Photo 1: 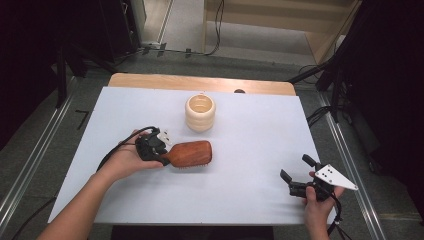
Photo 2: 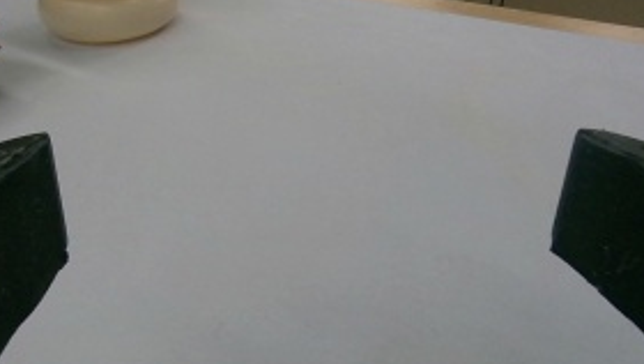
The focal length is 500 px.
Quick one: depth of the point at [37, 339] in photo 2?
The distance between the lens and the point at [37, 339] in photo 2 is 15.3 cm.
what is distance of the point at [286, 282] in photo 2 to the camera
From the lens, the point at [286, 282] in photo 2 is about 17.8 cm away.
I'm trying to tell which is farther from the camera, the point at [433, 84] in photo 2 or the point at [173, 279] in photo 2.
Of the two, the point at [433, 84] in photo 2 and the point at [173, 279] in photo 2, the farther is the point at [433, 84] in photo 2.
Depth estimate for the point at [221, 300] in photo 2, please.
The range from the camera to the point at [221, 300] in photo 2 is 17.0 cm.
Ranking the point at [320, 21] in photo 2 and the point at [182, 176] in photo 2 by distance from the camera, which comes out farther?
Checking the point at [320, 21] in photo 2 against the point at [182, 176] in photo 2, the farther from the camera turns out to be the point at [320, 21] in photo 2.
